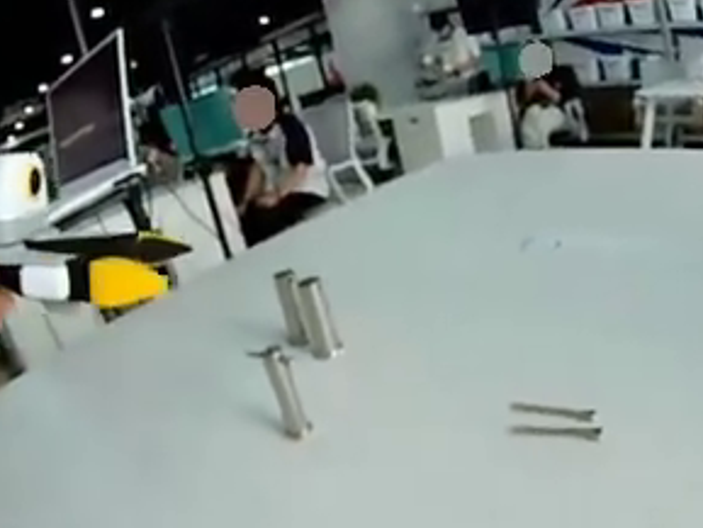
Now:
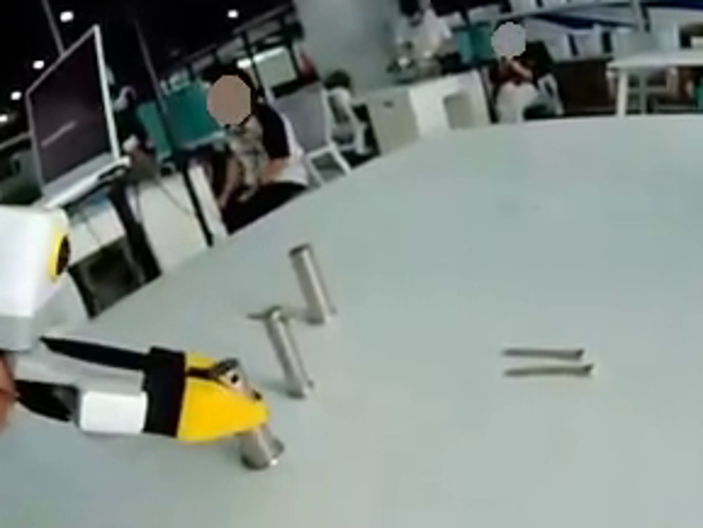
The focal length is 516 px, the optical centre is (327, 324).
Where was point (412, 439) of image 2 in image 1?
[407, 493]
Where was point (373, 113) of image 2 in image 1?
[398, 128]
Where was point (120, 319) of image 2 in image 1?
[126, 338]
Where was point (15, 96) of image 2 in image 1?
[42, 89]
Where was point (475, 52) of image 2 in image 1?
[503, 72]
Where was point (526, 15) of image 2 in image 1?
[556, 38]
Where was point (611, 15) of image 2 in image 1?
[641, 42]
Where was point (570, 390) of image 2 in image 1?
[578, 451]
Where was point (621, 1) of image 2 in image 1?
[652, 28]
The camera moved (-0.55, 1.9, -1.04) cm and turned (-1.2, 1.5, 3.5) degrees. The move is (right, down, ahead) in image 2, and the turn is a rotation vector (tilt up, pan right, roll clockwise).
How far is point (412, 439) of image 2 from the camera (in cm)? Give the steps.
In image 1: (407, 493)
Lens distortion: too large to triangulate
Depth ≈ 27.3 cm
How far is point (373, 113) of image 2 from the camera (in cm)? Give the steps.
In image 1: (398, 128)
Lens distortion: too large to triangulate
Depth ≈ 359.0 cm
